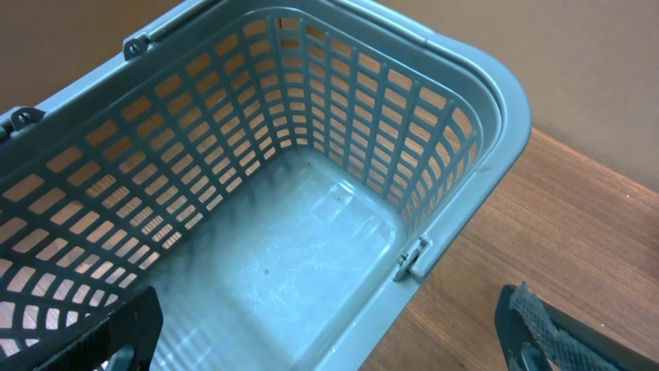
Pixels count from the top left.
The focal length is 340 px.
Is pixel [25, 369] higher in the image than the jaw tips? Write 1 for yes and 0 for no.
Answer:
0
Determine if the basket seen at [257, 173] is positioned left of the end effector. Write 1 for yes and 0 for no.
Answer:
1
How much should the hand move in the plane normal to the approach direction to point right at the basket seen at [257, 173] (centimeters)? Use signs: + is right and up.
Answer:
[-10.7, -12.9]
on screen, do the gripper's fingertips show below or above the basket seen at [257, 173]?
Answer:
below
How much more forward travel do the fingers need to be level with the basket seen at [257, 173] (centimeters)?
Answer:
38.2
